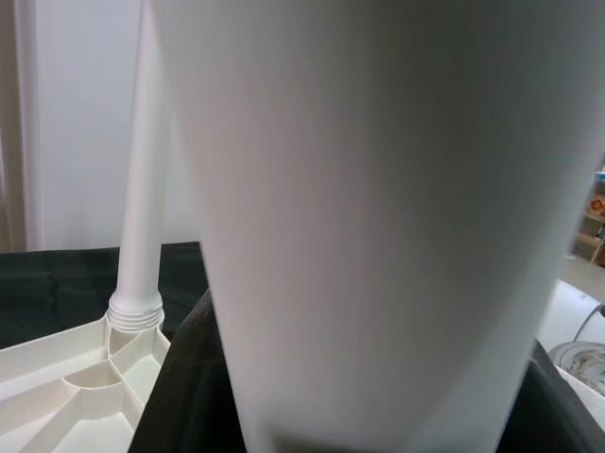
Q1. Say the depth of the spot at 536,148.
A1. 44 millimeters or so.

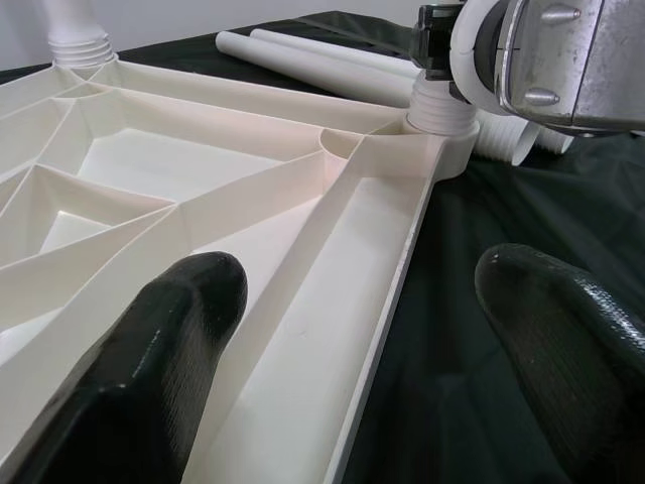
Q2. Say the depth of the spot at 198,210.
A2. 213 millimeters or so.

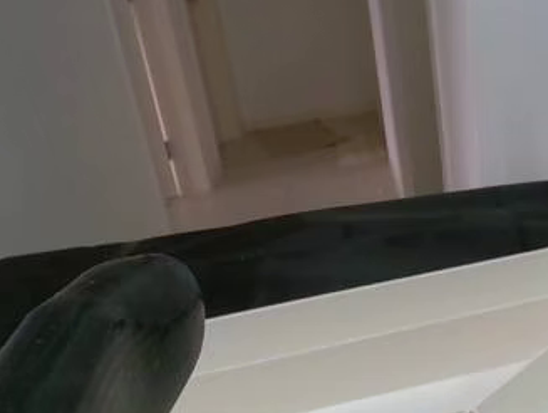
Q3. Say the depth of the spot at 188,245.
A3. 570 millimeters or so.

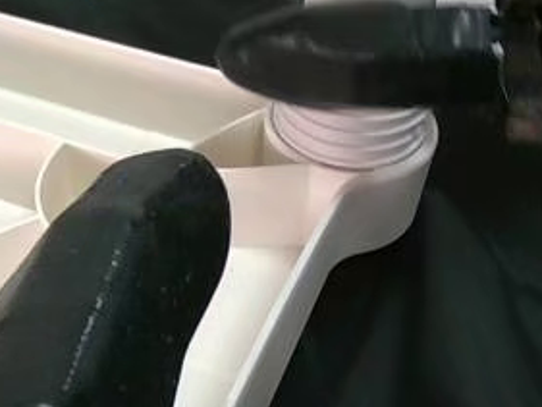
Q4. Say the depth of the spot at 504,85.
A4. 194 millimeters or so.

